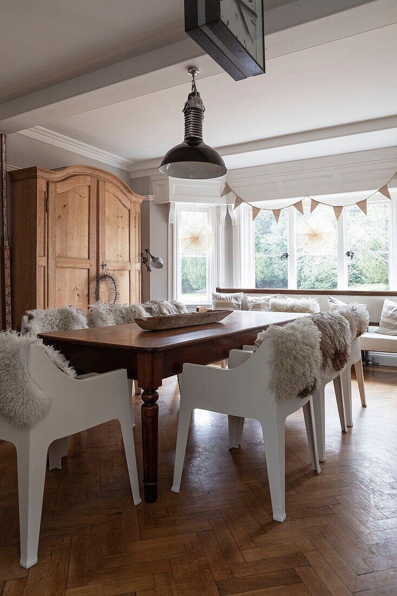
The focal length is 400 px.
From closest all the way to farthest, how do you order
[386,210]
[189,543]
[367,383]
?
[189,543]
[367,383]
[386,210]

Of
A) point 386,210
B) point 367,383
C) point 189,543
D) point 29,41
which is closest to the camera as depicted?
point 189,543

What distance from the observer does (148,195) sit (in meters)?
5.68

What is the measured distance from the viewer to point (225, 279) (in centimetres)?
600

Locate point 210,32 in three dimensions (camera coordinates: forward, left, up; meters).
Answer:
(1.28, -0.04, 0.84)

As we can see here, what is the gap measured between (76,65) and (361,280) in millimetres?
4069

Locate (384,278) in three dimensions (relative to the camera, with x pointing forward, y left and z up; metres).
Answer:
(5.12, -2.36, 0.25)

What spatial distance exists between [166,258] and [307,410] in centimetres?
401

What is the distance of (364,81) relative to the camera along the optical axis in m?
3.38

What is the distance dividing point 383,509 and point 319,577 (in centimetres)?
57

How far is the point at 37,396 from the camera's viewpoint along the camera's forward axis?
1.41 meters

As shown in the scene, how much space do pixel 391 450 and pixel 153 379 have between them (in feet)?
5.13

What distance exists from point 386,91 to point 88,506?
12.9ft

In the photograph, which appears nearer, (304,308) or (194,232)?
(304,308)

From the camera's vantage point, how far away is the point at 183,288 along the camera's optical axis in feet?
19.3

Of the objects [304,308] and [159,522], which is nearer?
[159,522]

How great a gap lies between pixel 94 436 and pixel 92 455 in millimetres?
327

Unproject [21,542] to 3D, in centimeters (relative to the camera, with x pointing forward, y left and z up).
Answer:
(142, 62, -86)

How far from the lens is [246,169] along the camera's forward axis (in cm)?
562

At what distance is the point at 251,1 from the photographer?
58.1 inches

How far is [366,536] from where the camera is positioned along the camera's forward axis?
1572mm

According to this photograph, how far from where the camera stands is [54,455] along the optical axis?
2166 mm
